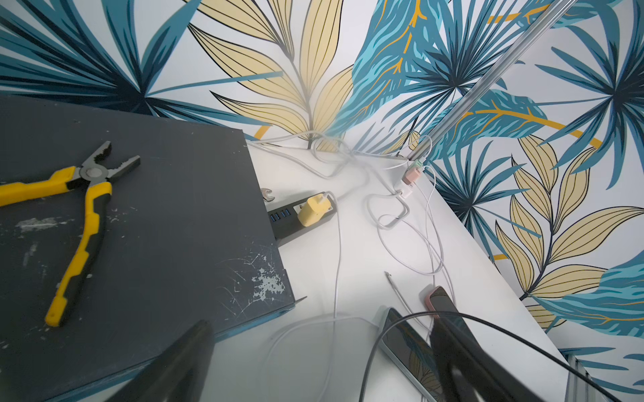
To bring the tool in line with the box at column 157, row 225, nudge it left.
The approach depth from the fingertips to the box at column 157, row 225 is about 14.6 centimetres.
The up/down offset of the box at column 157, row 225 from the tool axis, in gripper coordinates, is 4.7 centimetres down.
